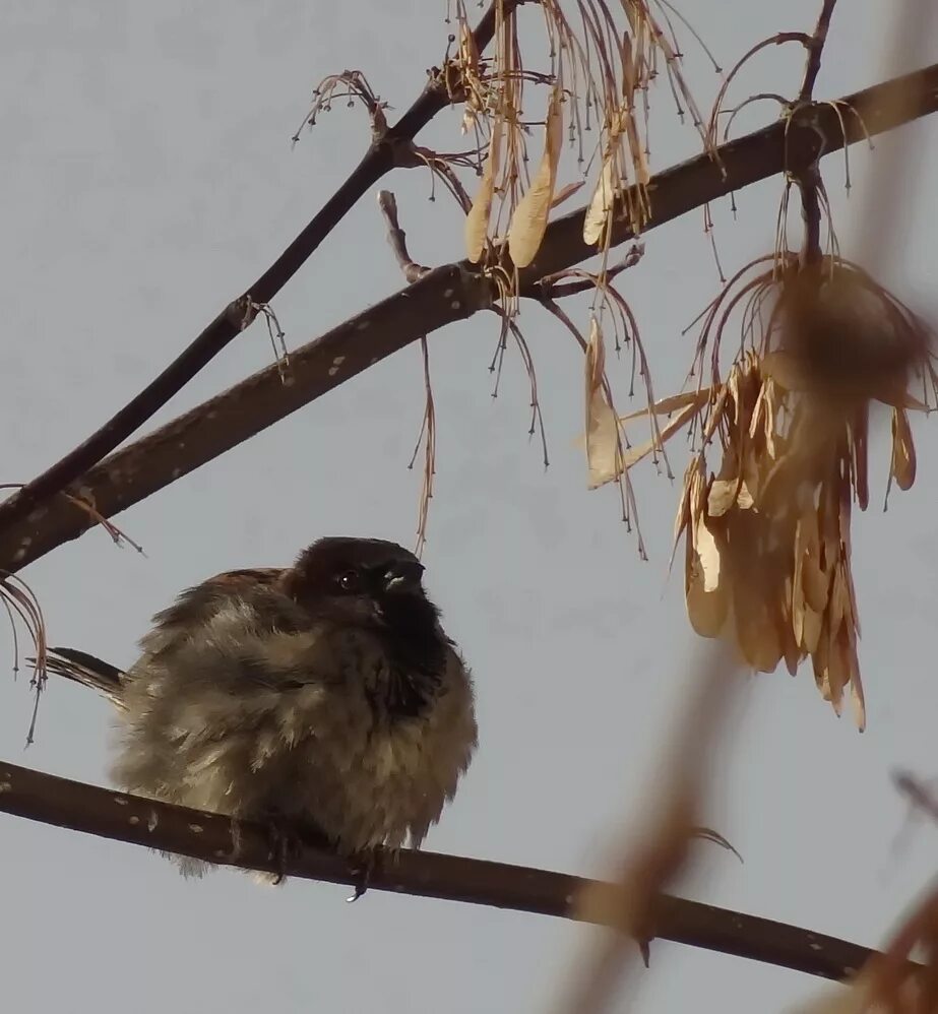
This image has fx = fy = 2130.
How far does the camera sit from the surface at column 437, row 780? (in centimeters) About 48.1 cm
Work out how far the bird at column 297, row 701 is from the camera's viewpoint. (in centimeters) About 45.8 cm
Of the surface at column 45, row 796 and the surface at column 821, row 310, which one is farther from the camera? The surface at column 45, row 796
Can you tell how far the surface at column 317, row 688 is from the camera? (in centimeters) About 46.2 cm
